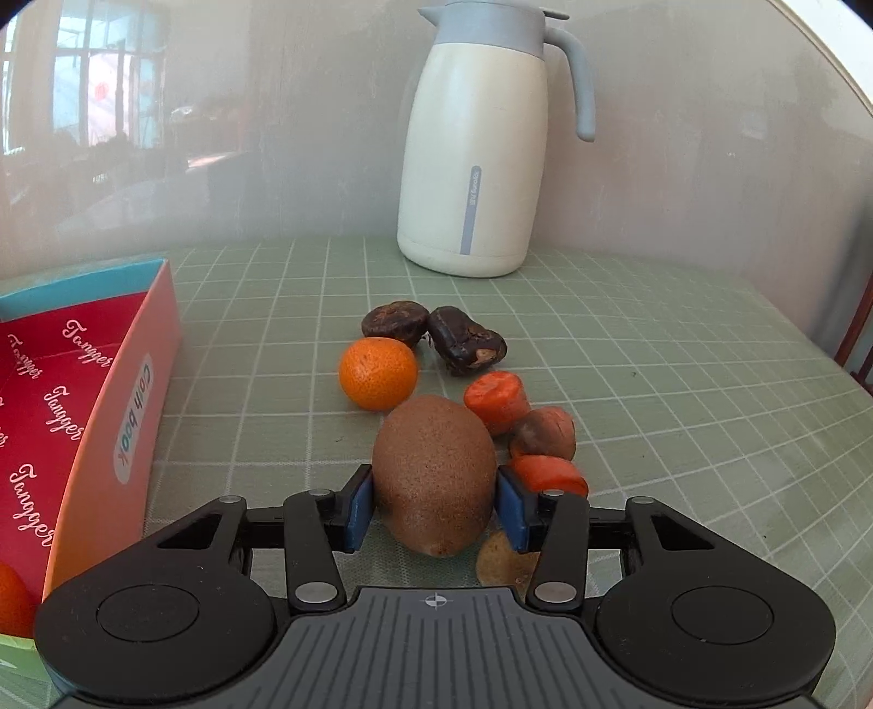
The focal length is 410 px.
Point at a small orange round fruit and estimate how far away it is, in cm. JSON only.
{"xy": [377, 367], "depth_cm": 18.9}
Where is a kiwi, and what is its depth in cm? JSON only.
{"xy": [435, 461], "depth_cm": 12.0}
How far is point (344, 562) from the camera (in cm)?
13.9
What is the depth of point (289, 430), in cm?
19.0
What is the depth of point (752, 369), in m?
0.291
